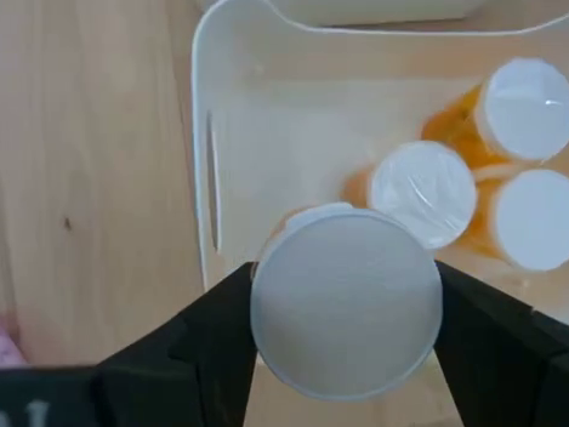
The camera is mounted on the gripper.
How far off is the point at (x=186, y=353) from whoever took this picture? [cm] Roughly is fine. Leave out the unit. 6
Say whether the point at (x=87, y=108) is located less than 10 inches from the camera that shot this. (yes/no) yes
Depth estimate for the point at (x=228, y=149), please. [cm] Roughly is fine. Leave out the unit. 22
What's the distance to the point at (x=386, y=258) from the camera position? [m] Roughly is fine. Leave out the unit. 0.09
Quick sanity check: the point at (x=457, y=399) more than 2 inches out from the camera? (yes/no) yes
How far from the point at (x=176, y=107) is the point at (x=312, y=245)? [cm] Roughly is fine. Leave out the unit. 16
